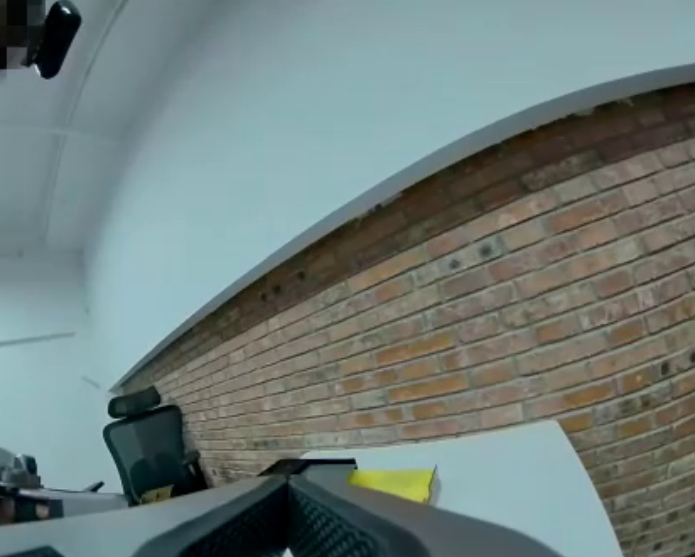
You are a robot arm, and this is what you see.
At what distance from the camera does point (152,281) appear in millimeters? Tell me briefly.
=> Approximately 1092 mm.
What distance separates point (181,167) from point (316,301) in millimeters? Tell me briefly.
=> Close to 890 mm.
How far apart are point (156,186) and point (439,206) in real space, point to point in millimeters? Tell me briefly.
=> That's roughly 1317 mm.
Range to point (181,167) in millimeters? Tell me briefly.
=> I'd estimate 1015 mm.
